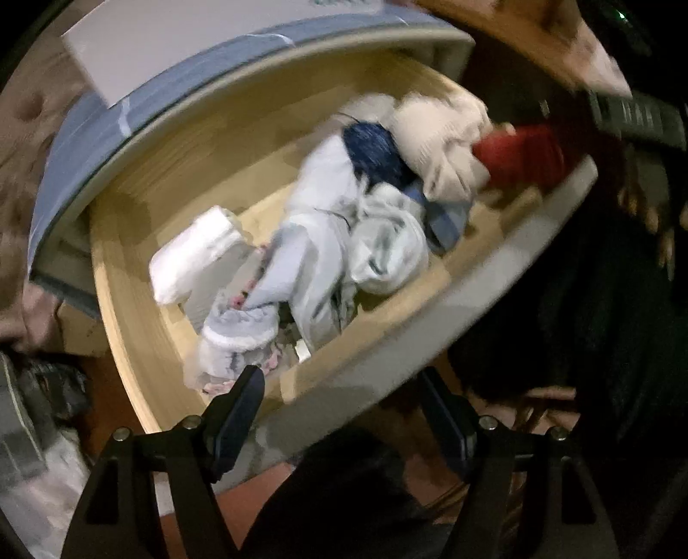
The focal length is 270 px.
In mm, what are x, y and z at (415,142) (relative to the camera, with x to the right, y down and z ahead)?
(55, -114, 167)

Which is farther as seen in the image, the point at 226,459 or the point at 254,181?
the point at 254,181

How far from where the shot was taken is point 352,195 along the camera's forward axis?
0.184 meters

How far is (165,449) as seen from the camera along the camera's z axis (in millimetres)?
60

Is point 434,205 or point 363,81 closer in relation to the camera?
point 434,205

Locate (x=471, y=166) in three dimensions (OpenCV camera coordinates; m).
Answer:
(0.100, -0.099, 0.166)

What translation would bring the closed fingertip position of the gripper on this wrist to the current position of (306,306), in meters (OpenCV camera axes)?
(-0.019, -0.029, 0.022)

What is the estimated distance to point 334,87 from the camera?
271 millimetres

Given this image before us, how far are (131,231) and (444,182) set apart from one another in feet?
1.073

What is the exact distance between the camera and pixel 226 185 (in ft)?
0.813

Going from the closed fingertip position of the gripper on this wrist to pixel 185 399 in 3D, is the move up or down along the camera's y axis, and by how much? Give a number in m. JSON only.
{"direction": "down", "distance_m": 0.050}

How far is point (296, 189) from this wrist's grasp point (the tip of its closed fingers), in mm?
133

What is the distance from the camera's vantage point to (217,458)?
0.205ft

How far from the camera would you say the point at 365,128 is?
18.5cm

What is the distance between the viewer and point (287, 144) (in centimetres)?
26.1

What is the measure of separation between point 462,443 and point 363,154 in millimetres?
195

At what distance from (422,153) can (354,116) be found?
0.322ft

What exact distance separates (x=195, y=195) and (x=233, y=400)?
0.252 metres

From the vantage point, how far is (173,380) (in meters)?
0.181

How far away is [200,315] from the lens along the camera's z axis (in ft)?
0.557

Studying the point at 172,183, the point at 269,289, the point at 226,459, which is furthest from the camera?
the point at 172,183

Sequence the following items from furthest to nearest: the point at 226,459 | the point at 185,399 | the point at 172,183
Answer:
the point at 172,183 → the point at 185,399 → the point at 226,459

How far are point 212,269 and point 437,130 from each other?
200mm

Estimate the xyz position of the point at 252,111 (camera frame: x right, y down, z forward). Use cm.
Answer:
(-10.3, -21.6, 24.1)

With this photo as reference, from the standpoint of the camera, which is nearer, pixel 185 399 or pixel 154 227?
pixel 185 399

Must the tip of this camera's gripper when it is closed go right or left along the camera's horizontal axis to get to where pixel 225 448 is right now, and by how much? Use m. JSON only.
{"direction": "left", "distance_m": 0.036}

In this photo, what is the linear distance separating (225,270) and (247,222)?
75mm
